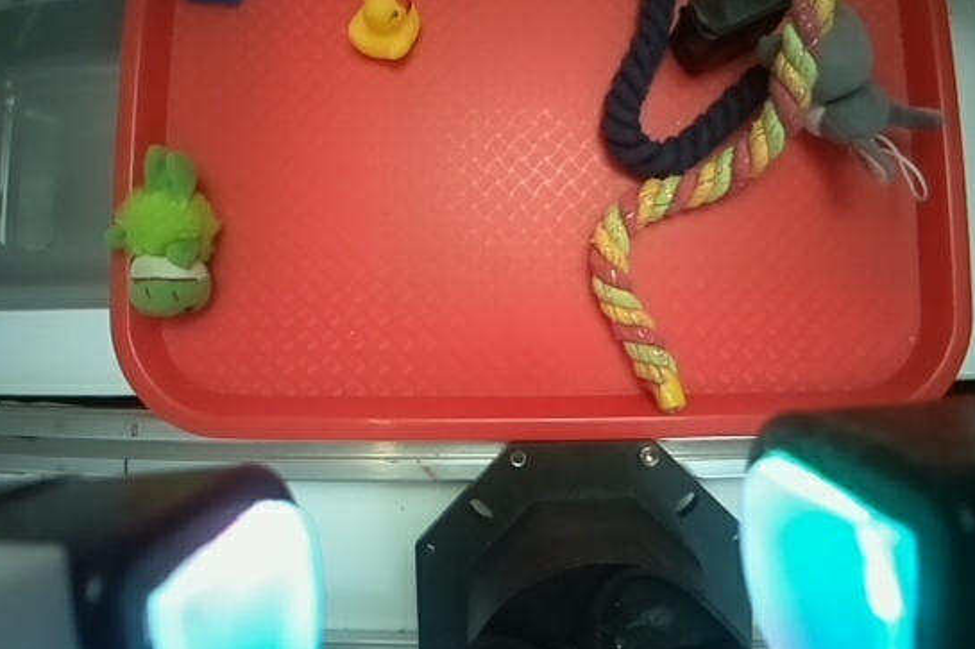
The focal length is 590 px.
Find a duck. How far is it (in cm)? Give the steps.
Location: (385, 25)
Opposite edges: (355, 13), (417, 40)
Span in the image = √((417 - 355)² + (40 - 13)²) = 68 px
Actual span ≈ 3.3 cm
Depth = focal length · actual span / span in the image = 590 · 3.3 / 68 = 28.6 cm
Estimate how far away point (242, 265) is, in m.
0.277
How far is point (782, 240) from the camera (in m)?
0.292
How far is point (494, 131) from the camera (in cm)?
28.5
